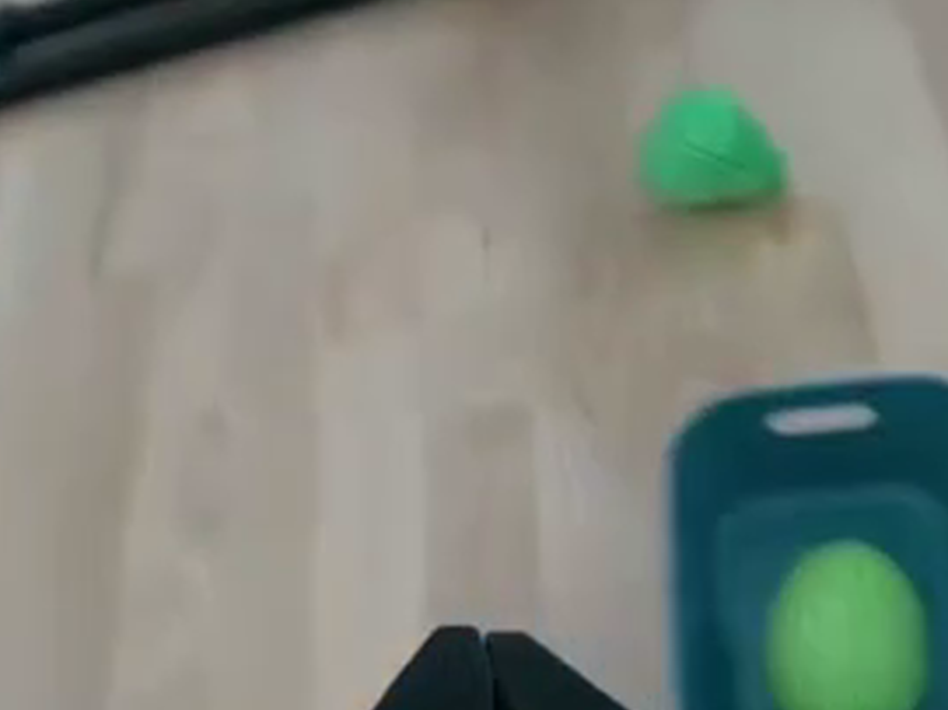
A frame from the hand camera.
Could you check which is nearer to the camera, the teal tupperware or the green fruit at <851, 610>?
Answer:
Should be the green fruit.
How broad is the bright green lime at <711, 162> (m)?
Answer:
Around 0.056 m, I'd say.
Say the depth of the bright green lime at <711, 162>. Use m.
Answer:
0.472 m or so.
How far would I have to move to get from the bright green lime at <711, 162> to the teal tupperware at <827, 463> in a straight line (m)?
Answer:
About 0.145 m, straight-line.
